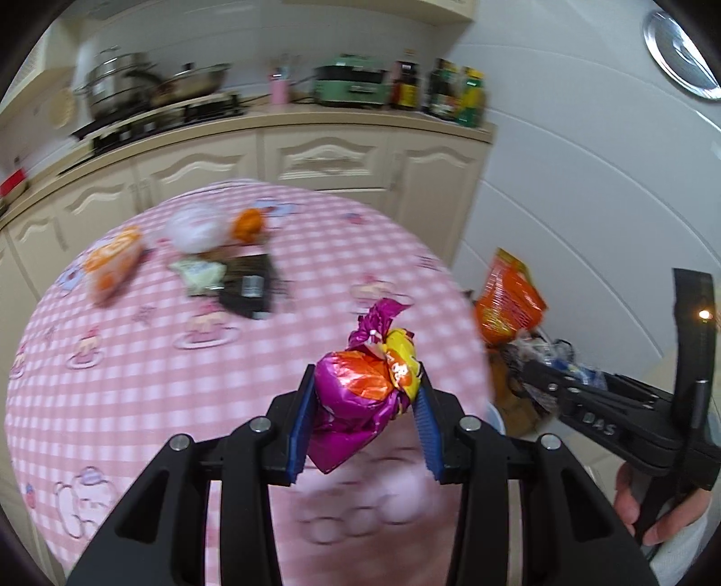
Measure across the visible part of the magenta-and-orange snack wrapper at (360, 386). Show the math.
Actual size ≈ 3.6 cm
Edges: (326, 355), (395, 417)
Apparent size = √((395 - 326)² + (417 - 355)²) = 93 px
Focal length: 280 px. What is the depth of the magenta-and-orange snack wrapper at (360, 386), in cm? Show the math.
Distance = focal length × actual size / apparent size = 280 × 3.6 / 93 = 10.8 cm
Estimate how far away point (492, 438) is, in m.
0.07
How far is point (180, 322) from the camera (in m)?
0.21
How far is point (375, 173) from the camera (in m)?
0.85
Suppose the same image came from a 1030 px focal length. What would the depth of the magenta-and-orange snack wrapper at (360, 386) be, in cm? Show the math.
Distance = focal length × actual size / apparent size = 1030 × 3.6 / 93 = 39.9 cm
